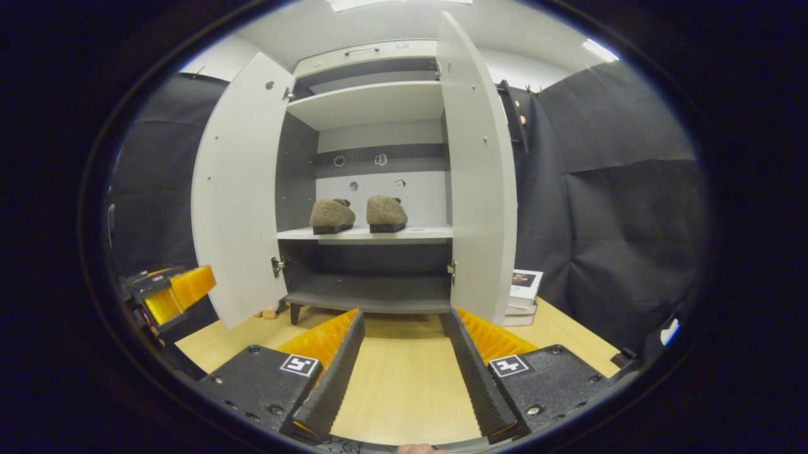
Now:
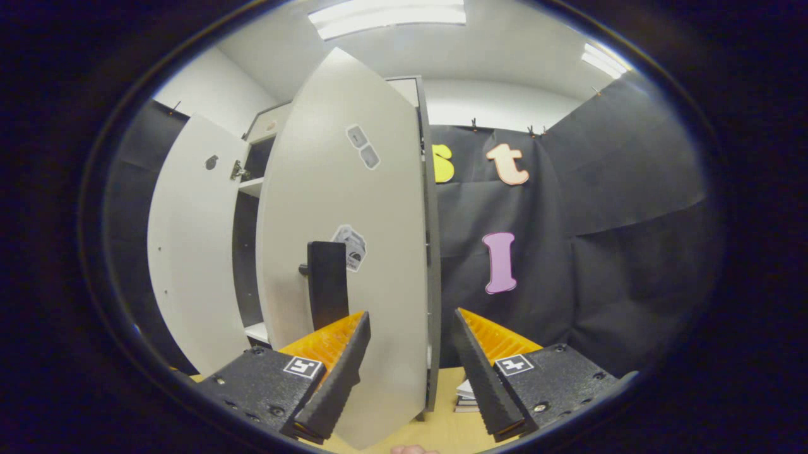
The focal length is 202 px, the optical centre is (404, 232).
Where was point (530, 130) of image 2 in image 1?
[528, 88]
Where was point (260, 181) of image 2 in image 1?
[313, 98]
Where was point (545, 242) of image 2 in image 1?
[541, 175]
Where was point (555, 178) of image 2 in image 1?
[549, 126]
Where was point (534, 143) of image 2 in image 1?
[531, 98]
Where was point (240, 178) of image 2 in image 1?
[288, 99]
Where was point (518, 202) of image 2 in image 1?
[517, 139]
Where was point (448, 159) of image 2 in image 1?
hidden
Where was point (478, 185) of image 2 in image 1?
hidden
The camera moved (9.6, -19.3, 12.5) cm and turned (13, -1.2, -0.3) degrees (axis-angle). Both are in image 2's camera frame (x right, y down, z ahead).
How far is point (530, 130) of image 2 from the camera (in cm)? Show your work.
Match in image 1: (528, 88)
Lens distortion: too large to triangulate
Estimated depth ≈ 92.3 cm
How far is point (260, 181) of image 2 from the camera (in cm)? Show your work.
Match in image 1: (313, 98)
Lens distortion: too large to triangulate
Estimated depth ≈ 38.1 cm
